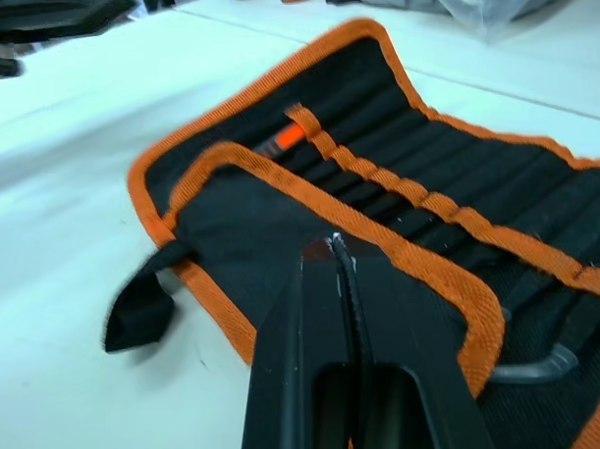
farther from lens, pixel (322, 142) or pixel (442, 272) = Pixel (322, 142).
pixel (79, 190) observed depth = 22.7 cm.
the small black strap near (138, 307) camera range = 13.9 cm.
